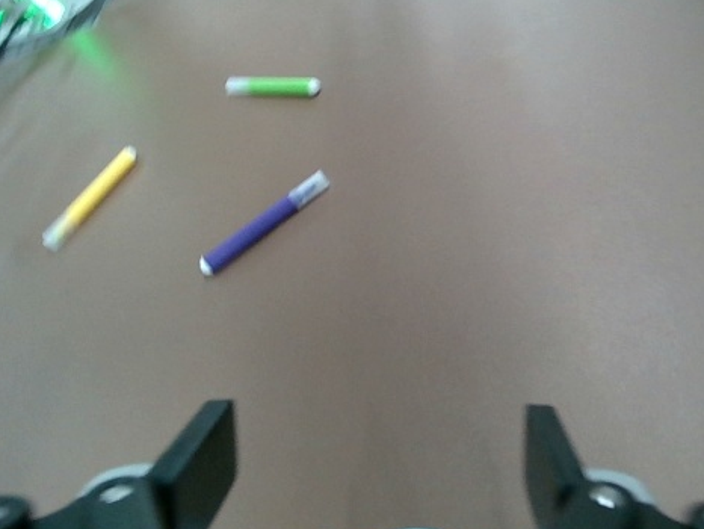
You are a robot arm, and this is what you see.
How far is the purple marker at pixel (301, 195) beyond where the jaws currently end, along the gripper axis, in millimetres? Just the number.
362

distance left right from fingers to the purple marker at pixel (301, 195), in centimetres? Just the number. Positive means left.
+9.4

